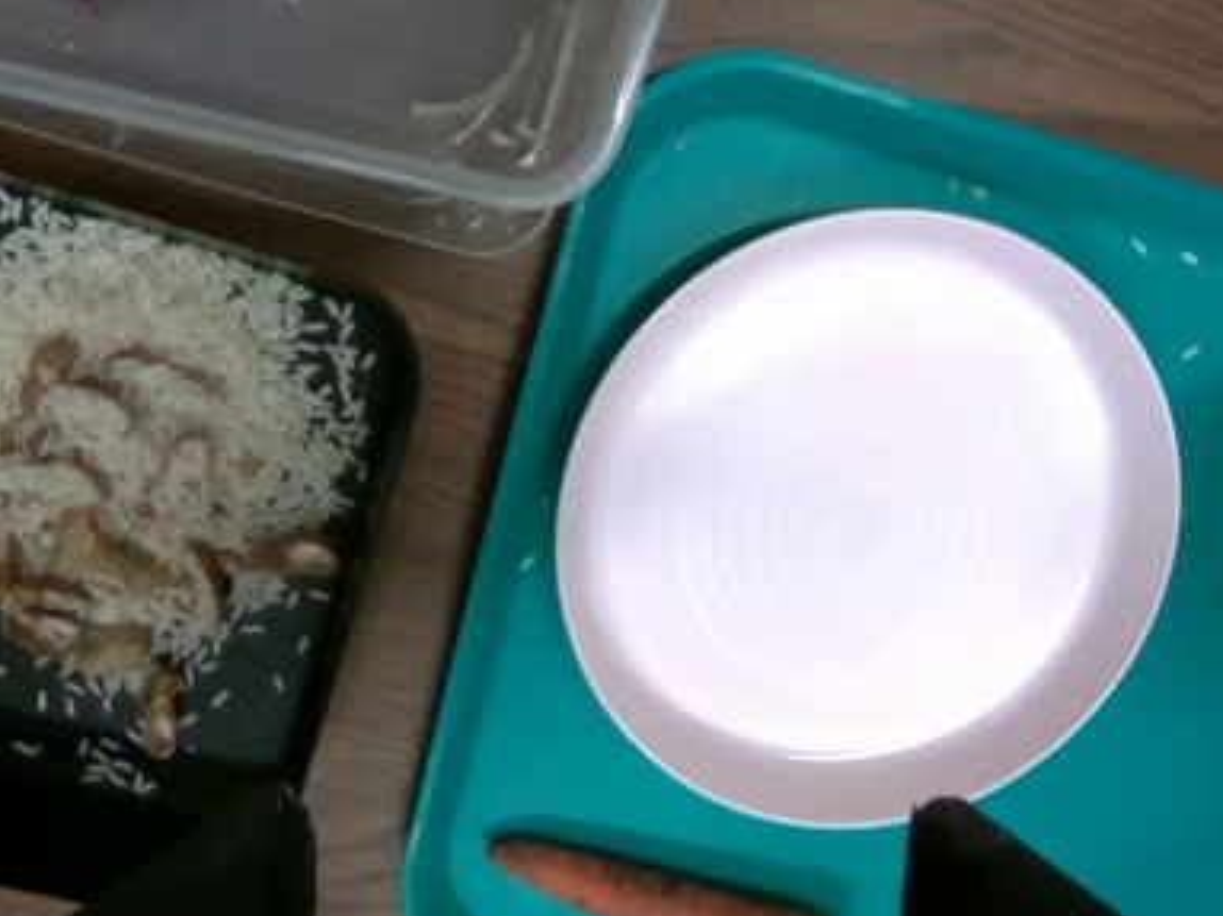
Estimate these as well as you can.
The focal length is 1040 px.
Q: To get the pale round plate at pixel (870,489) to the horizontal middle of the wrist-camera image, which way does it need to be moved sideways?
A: left
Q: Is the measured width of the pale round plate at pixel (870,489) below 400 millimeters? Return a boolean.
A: true
